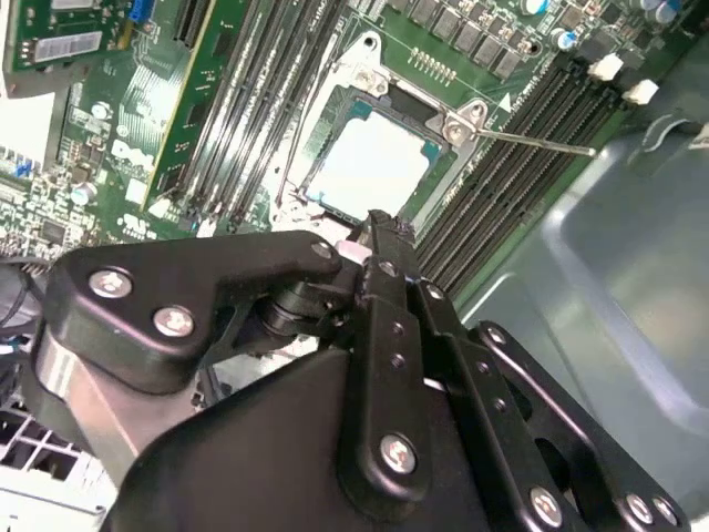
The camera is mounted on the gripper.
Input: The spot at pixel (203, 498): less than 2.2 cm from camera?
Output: no
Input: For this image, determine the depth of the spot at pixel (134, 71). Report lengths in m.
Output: About 0.189 m from the camera.
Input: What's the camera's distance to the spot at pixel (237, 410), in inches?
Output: Approximately 2.5 in.
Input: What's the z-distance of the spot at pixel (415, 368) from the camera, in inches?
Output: About 3.3 in.
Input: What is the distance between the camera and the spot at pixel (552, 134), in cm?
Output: About 20.3 cm.
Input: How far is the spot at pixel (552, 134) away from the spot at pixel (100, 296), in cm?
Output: Somewhere around 20.0 cm.
